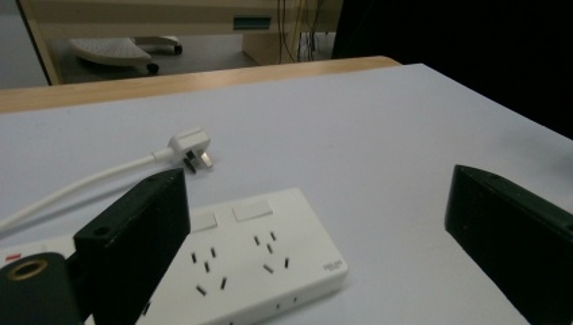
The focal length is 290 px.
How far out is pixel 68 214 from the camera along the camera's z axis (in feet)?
0.75

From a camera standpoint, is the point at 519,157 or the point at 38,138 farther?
the point at 519,157

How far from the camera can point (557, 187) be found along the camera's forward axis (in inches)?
14.78

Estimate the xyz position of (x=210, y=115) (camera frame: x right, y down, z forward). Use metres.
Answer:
(-0.095, -0.058, 0.364)

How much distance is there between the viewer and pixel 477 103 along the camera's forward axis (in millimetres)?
547

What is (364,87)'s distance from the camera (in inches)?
20.26

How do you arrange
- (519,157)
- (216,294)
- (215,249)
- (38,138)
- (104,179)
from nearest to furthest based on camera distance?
(216,294), (215,249), (104,179), (38,138), (519,157)

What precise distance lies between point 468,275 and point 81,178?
1.133 feet

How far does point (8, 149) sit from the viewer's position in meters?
0.27

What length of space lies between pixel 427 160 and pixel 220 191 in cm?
26.2

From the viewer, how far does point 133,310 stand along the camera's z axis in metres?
0.07

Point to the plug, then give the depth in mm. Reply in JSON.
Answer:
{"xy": [192, 148], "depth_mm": 272}

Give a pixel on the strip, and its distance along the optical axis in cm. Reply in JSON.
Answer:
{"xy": [257, 251], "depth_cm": 20.4}

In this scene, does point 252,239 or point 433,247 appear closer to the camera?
point 252,239

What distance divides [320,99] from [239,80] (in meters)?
0.14

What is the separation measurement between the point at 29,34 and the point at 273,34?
1120mm

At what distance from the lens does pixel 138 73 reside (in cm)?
163.8

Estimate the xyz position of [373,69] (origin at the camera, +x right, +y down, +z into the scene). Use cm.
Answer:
(17.5, -18.7, 59.0)

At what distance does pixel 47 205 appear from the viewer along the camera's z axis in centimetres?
21.6
